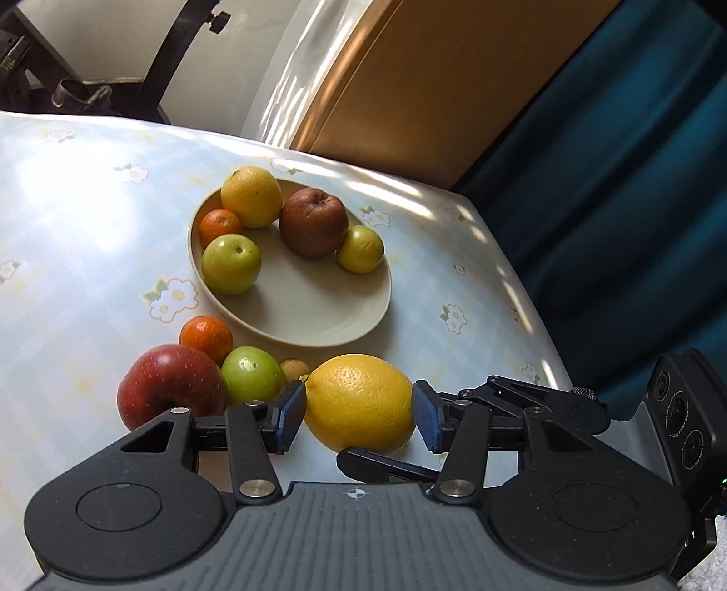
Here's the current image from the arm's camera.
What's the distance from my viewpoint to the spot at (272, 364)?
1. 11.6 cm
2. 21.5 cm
2. 21.5 cm
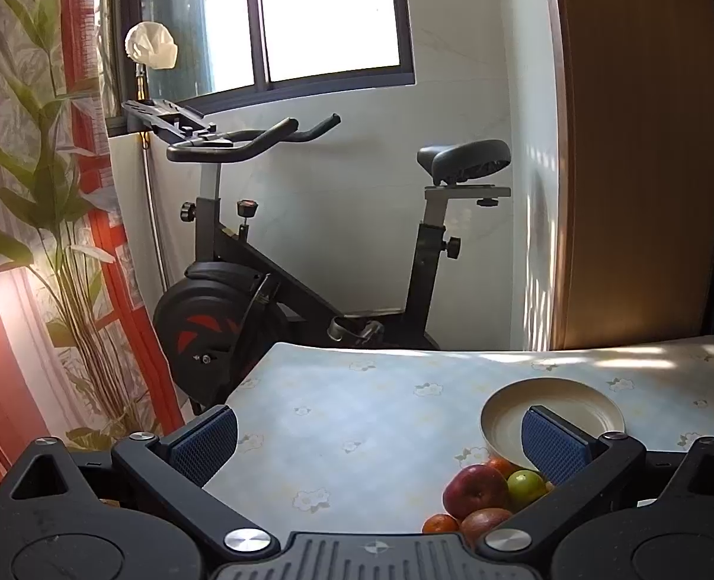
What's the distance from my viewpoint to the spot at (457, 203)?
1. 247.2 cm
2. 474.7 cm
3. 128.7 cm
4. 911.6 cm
3. 128.7 cm
